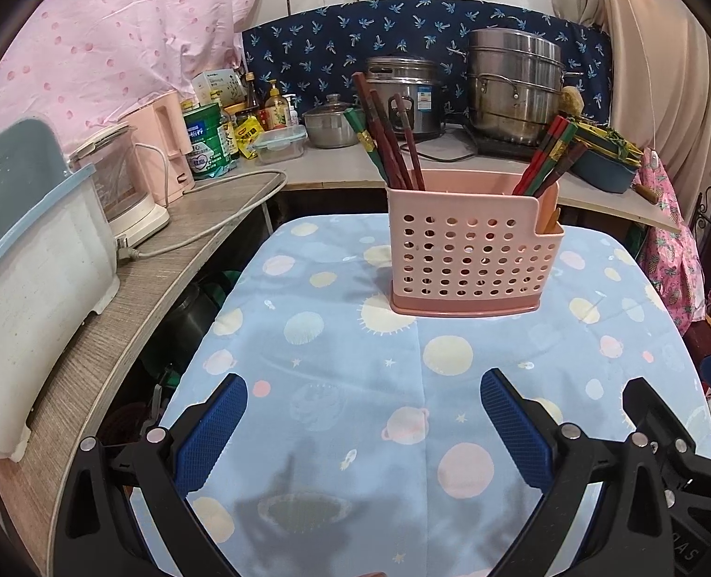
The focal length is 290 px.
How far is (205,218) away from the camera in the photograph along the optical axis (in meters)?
0.424

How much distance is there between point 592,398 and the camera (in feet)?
0.642

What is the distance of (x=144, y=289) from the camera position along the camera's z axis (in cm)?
29.8

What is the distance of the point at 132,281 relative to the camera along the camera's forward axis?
0.316m

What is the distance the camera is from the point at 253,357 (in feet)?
0.948

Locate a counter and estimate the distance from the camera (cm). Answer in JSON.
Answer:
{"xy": [141, 285], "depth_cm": 30.7}

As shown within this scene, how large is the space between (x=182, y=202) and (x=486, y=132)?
770 mm

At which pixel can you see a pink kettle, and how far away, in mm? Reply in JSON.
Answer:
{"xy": [167, 145], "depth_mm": 450}

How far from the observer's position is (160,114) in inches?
15.95

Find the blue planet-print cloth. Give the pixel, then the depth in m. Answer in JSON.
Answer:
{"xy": [351, 359], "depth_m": 0.278}

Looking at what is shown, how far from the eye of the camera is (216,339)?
0.313 meters

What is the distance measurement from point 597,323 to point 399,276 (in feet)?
0.858

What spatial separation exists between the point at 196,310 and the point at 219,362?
256mm

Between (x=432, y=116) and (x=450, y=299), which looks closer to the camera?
(x=450, y=299)

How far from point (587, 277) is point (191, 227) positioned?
0.622m

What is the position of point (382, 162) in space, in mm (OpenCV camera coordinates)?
(21, -101, 213)

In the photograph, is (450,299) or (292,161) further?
(292,161)

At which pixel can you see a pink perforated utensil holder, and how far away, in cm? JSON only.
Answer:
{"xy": [472, 247], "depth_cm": 24.8}

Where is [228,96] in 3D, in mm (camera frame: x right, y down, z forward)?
(-474, -712, 810)

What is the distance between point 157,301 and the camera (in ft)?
0.911

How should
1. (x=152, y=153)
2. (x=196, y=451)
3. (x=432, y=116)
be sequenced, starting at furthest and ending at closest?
(x=432, y=116) → (x=152, y=153) → (x=196, y=451)
